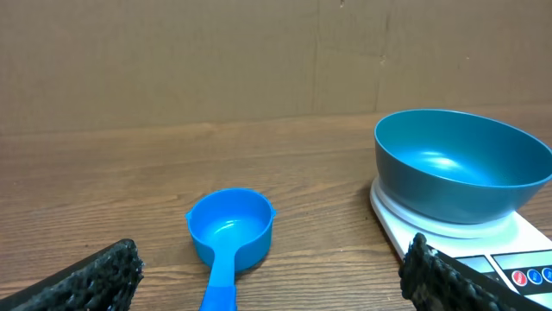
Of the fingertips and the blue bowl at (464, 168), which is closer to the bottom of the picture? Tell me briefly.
The fingertips are nearer the bottom of the picture than the blue bowl at (464, 168).

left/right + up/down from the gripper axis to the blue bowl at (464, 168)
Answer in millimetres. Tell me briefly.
Go 240mm to the right and 98mm down.

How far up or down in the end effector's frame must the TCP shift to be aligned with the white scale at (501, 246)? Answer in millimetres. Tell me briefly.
Move 132mm down.

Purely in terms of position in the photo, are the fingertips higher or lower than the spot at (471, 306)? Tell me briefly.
In the photo, the fingertips appear higher than the spot at (471, 306).

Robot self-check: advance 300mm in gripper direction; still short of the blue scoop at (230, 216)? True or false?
false

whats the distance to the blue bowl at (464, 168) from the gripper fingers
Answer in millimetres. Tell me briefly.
355mm, roughly.

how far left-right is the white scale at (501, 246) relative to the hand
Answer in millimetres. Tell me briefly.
Roughly 226mm to the right.

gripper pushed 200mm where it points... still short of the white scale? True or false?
false

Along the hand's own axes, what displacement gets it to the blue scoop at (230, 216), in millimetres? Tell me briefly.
Move the gripper 54mm to the left, 137mm down and 195mm forward.

